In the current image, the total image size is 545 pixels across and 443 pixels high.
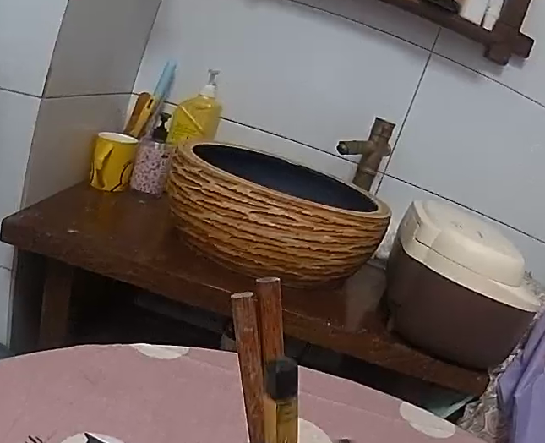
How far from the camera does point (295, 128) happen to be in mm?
1119

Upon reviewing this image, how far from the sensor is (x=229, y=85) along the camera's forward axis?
110.6cm

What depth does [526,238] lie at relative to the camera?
1.132 meters

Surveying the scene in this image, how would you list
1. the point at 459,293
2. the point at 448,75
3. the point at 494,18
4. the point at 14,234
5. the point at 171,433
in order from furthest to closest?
1. the point at 448,75
2. the point at 494,18
3. the point at 14,234
4. the point at 459,293
5. the point at 171,433

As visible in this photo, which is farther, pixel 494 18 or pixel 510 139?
pixel 510 139

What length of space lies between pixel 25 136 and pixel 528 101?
3.322ft

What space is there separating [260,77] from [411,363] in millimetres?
684

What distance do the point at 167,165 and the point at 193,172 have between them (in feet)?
0.860

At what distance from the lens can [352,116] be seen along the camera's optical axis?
1104mm

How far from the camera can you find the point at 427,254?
2.270 feet

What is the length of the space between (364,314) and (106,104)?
25.64 inches

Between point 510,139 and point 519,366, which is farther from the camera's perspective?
point 510,139

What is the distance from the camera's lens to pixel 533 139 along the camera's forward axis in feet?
3.528

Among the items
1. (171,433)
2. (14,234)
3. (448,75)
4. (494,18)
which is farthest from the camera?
(448,75)

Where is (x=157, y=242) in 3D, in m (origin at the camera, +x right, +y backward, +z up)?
(-0.182, -0.811, -0.029)

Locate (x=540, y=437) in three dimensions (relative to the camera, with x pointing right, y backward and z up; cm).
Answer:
(41.2, -66.5, -31.5)

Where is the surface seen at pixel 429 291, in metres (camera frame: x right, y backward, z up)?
(0.216, -0.687, -0.092)

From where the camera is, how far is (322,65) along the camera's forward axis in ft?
3.550

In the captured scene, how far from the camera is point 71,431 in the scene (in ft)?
1.185

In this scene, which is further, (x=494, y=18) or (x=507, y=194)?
(x=507, y=194)

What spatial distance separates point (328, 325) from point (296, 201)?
0.584 feet

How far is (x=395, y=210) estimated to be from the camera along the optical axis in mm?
1144

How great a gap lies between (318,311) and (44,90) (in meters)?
0.544
